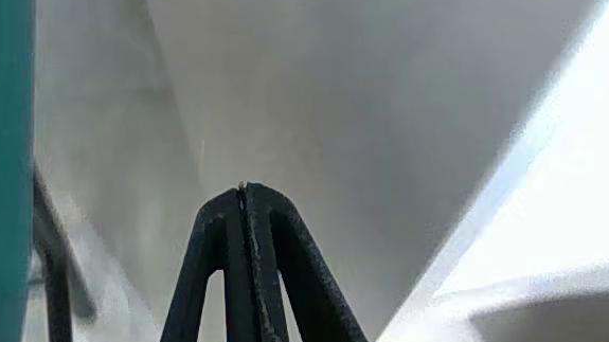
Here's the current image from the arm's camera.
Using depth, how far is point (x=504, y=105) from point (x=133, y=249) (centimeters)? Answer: ~70.4 centimeters
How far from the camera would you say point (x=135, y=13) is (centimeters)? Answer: ~115.1 centimeters
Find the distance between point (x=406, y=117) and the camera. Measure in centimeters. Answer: ~31.8 centimeters
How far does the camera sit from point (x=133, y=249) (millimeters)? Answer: ~879 millimeters
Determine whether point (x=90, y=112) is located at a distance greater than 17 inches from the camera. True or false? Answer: true
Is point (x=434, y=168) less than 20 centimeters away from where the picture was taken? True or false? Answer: false
